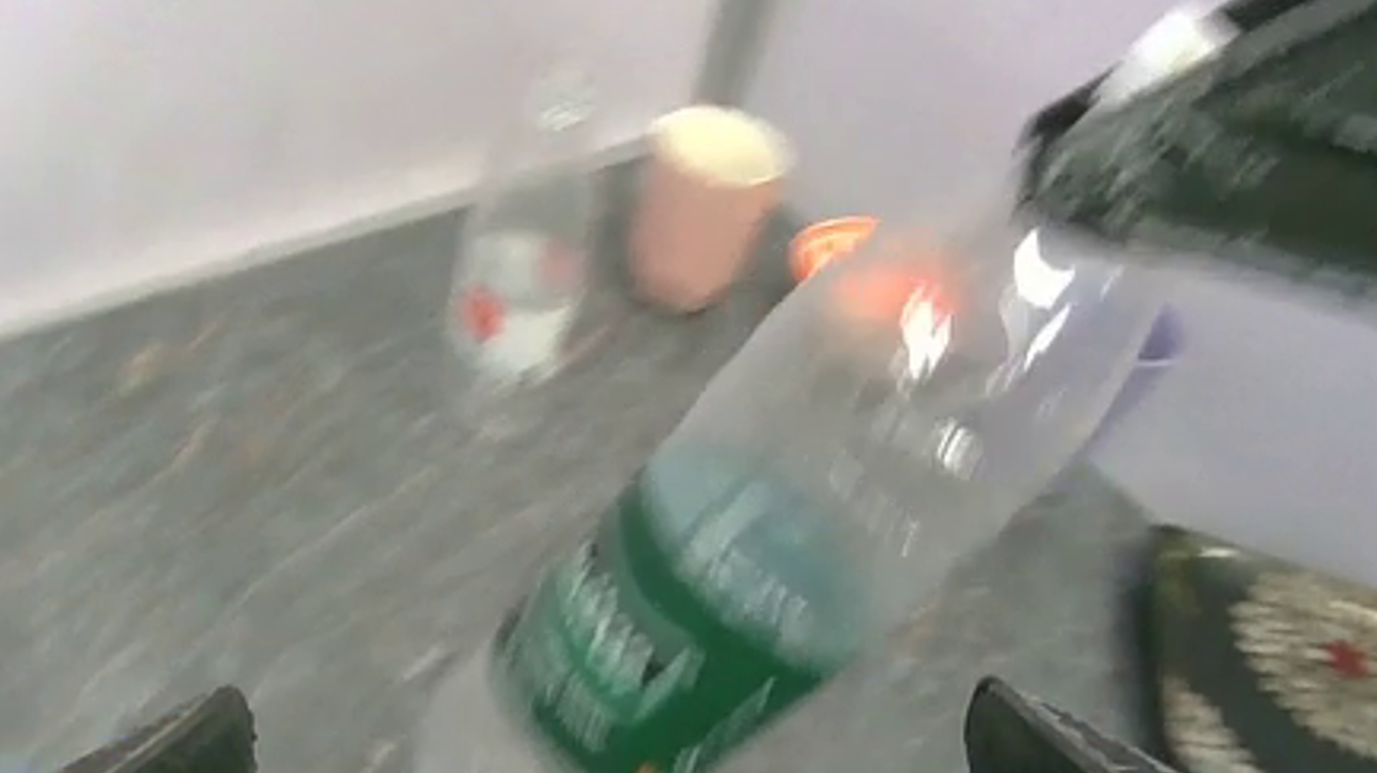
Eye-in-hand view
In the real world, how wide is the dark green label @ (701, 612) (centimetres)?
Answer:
5.2 cm
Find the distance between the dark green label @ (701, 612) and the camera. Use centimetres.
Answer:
24.0 cm
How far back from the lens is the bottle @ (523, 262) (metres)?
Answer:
0.621 m
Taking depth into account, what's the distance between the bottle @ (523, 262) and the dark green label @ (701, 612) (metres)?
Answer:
0.417 m
